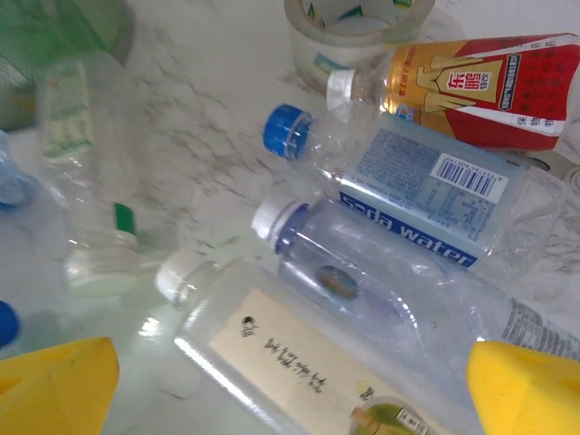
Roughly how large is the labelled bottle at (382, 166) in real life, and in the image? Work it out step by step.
Real size ~ 15.9 cm
Endpoints: (269, 117), (547, 239)
Size in the image = sqrt((547 - 269)**2 + (239 - 117)**2) = 304 px
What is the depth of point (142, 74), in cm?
30.9
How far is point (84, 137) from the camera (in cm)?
21.3
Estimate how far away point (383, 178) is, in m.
0.179
